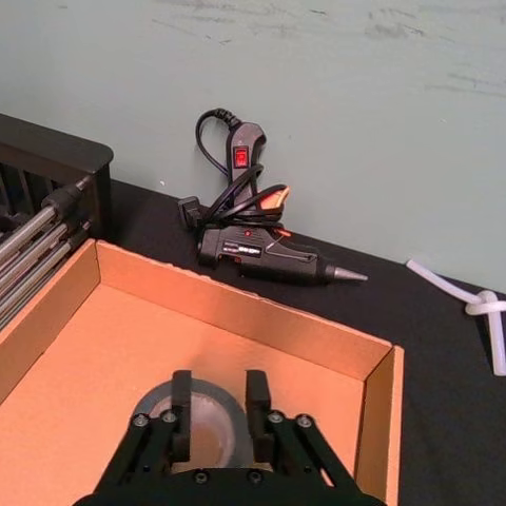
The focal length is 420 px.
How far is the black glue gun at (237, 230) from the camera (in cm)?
30.7
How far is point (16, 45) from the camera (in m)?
0.34
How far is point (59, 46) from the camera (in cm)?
32.9
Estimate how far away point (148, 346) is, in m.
0.26
